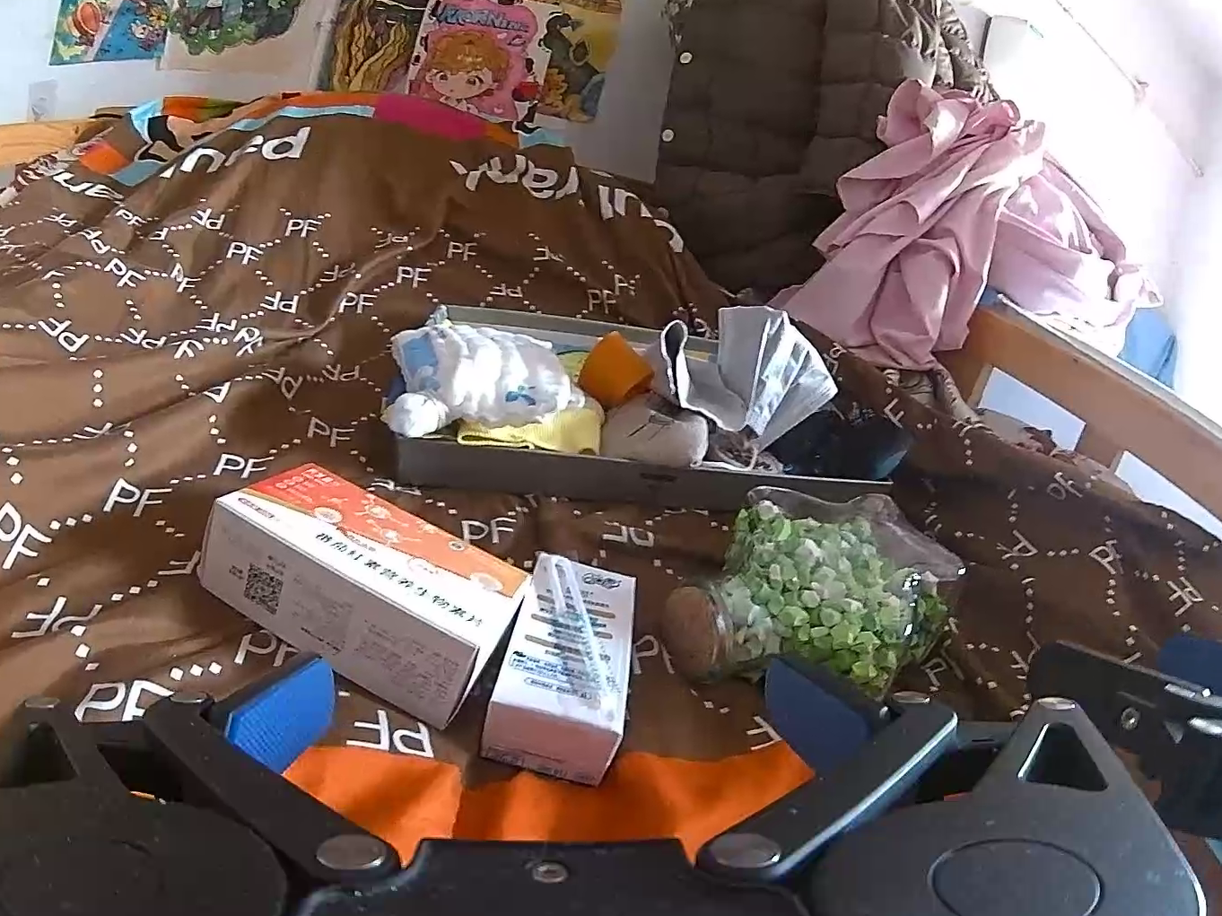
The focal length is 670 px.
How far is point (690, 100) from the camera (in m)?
0.913
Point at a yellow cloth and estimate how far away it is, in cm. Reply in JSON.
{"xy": [542, 429], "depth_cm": 43.6}
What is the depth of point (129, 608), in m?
0.230
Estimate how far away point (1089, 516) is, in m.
0.364
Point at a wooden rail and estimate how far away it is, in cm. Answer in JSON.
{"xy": [1081, 409], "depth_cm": 49.5}
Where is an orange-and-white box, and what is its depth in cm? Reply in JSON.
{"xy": [362, 591], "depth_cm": 25.2}
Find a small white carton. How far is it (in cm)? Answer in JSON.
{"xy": [563, 669], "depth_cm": 27.4}
